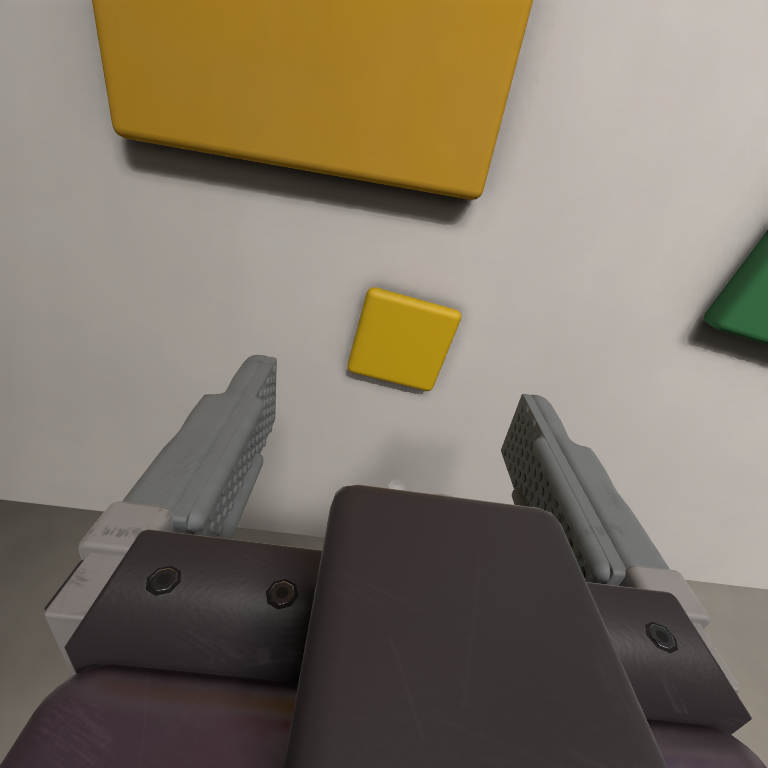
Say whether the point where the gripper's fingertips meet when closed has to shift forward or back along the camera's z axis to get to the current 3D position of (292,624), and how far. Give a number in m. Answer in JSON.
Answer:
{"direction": "back", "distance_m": 0.099}

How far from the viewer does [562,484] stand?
0.368 ft

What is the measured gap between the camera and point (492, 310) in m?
0.212

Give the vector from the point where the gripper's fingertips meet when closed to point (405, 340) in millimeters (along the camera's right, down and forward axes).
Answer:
(7, -31, 55)

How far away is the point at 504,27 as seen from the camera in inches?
5.57

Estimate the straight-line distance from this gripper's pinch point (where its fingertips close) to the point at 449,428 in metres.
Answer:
0.103

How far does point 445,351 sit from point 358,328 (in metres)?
0.047

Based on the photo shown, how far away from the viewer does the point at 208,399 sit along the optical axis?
11.9cm

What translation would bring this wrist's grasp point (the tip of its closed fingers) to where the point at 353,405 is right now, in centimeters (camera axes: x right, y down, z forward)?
(-2.2, 0.4, 8.7)

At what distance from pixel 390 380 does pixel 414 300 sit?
0.154 feet

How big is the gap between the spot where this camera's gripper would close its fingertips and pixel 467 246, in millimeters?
90

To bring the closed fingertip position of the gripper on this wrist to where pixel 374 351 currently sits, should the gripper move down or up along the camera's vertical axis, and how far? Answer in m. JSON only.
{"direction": "up", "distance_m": 0.026}

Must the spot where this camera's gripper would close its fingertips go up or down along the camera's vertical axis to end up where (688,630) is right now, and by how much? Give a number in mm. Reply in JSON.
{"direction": "down", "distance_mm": 32}

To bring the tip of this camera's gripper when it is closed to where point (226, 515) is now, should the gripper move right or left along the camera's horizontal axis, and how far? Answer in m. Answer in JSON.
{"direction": "left", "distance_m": 0.047}

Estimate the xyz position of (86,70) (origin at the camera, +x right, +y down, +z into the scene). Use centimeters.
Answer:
(-11.7, -12.3, 16.2)

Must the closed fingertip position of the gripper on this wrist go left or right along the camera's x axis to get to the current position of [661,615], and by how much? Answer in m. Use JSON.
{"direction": "right", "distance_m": 0.043}

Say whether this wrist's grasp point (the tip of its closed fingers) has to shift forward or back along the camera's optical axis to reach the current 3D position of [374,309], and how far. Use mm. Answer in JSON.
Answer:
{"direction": "forward", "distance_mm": 46}

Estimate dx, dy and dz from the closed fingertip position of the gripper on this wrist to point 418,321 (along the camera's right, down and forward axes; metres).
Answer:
(0.013, -0.040, 0.049)

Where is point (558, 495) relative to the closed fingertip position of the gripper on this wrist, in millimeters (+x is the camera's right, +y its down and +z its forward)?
(43, 21, -47)
